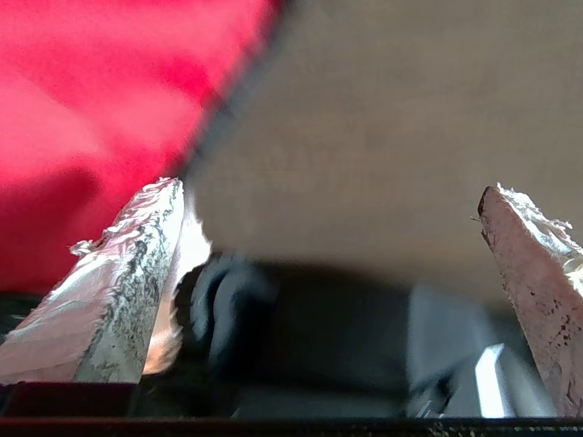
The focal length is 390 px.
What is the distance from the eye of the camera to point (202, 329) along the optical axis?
50.4 cm

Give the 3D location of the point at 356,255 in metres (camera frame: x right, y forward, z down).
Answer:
(0.074, 0.449, 0.043)

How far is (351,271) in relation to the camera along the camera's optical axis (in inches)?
19.35

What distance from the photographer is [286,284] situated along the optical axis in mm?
533

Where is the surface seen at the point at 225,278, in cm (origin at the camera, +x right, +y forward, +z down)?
(-9.0, 53.8, 8.3)

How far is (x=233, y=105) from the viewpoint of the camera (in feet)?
0.85

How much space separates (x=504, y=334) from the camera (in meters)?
0.54

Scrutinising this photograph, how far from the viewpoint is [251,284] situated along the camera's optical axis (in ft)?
1.79

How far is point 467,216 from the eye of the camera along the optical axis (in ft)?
1.13

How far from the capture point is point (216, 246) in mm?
485

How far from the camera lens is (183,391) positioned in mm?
478
